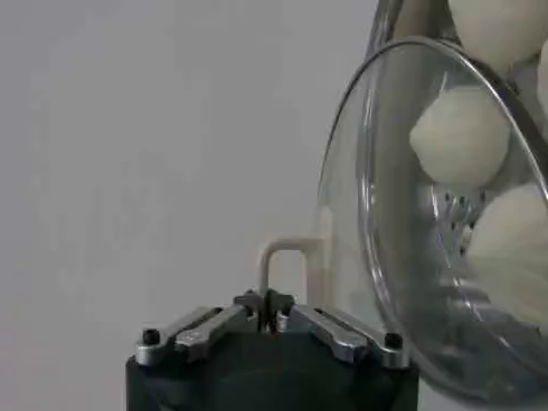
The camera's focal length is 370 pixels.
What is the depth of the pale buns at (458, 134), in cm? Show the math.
Actual size ≈ 6.5 cm
Endpoints: (426, 109), (501, 167)
Apparent size = √((501 - 426)² + (167 - 109)²) = 95 px
Depth = focal length × actual size / apparent size = 370 × 6.5 / 95 = 25.3 cm
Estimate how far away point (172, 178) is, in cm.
51.0
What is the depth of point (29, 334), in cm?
48.3
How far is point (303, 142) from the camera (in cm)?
52.0
